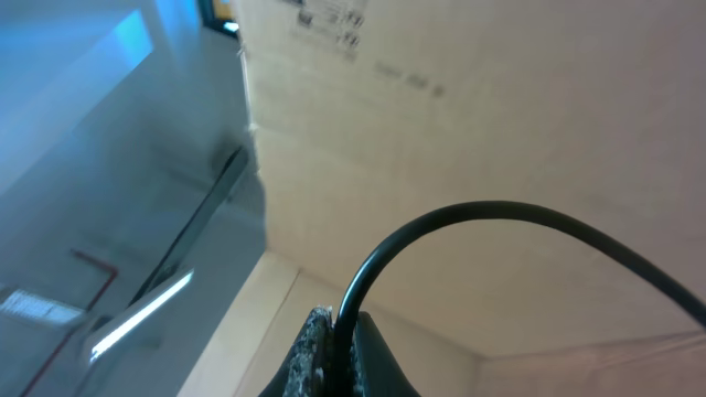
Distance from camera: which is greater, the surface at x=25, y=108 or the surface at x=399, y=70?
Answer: the surface at x=25, y=108
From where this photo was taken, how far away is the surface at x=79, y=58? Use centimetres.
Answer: about 192.3 centimetres
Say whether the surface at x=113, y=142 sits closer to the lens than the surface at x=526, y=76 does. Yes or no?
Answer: no
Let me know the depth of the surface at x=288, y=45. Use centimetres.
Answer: about 39.8 centimetres
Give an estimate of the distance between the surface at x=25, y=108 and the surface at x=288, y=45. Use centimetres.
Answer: about 211.5 centimetres
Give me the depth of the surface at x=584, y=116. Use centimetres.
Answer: about 32.3 centimetres
